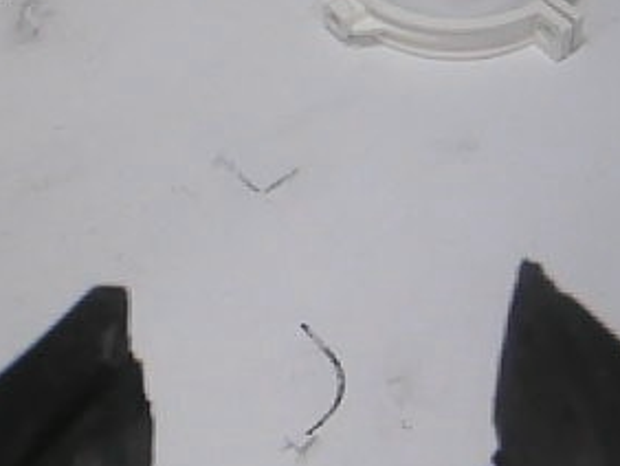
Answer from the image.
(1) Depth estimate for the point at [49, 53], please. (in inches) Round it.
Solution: 19
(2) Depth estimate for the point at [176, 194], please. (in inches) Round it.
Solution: 17
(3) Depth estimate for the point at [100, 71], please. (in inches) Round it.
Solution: 19
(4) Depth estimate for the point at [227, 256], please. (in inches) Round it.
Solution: 16
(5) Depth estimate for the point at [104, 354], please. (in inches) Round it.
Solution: 4
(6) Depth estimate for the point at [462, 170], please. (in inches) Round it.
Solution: 17
